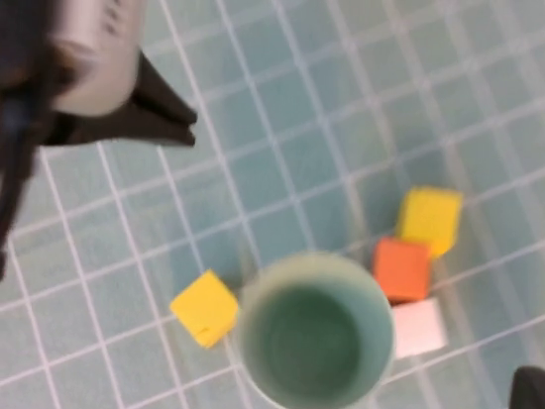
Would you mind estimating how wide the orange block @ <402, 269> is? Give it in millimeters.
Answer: 38 mm
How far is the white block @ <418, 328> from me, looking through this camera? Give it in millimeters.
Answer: 395 mm
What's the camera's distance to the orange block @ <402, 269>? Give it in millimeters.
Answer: 392 mm
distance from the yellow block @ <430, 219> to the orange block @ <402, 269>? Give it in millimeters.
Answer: 41 mm
